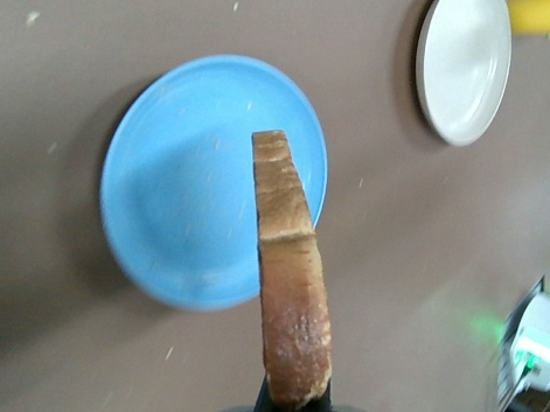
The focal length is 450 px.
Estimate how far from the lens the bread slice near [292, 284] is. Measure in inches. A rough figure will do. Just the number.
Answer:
5
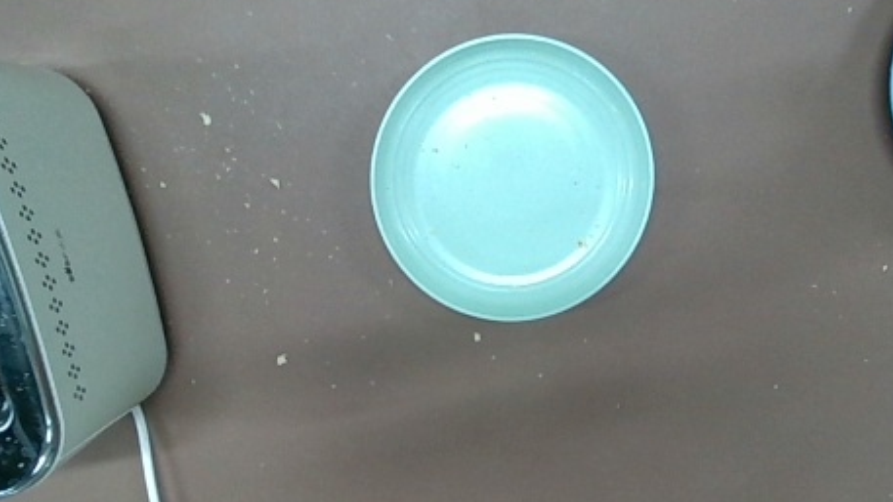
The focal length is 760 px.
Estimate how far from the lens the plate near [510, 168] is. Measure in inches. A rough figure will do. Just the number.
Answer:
21
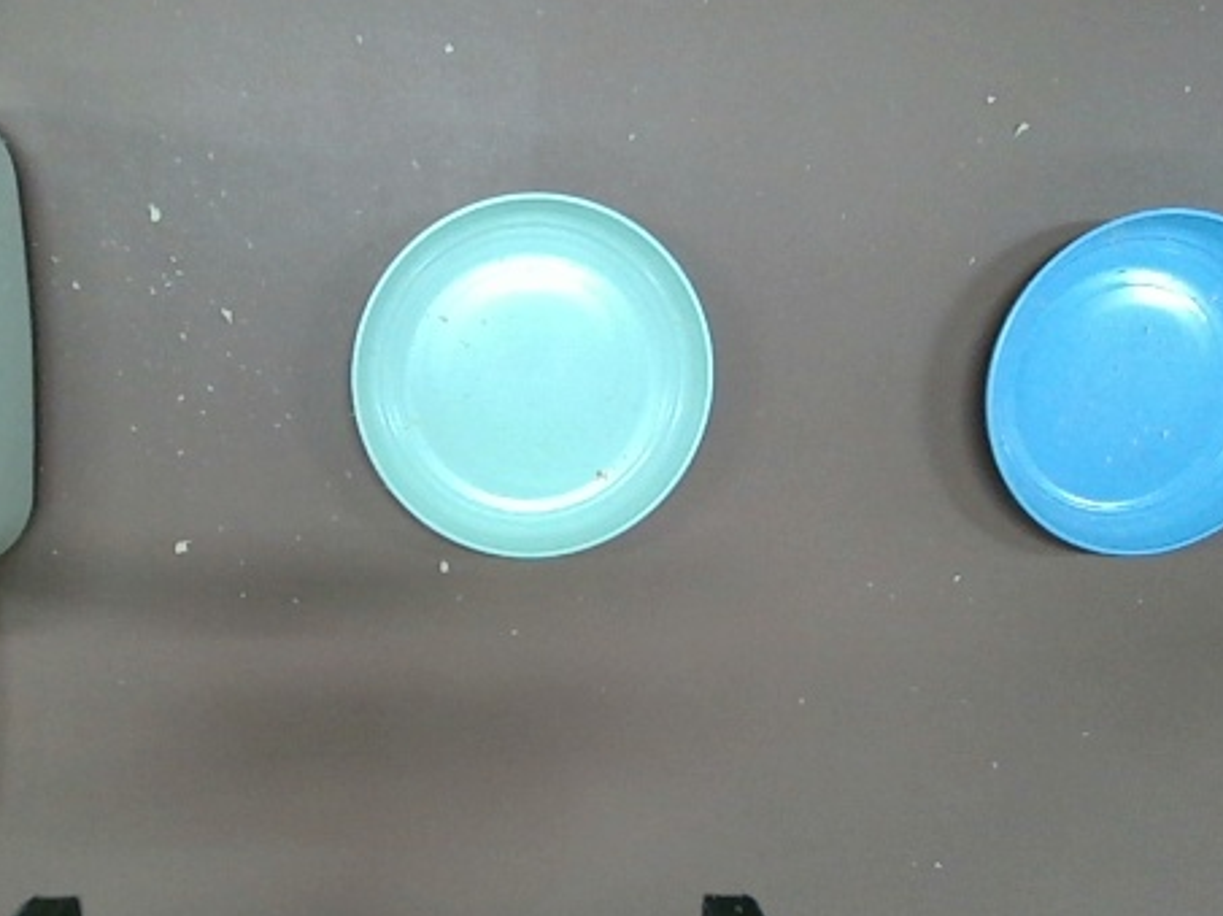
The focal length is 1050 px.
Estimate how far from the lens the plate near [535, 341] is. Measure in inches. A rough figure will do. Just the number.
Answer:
23
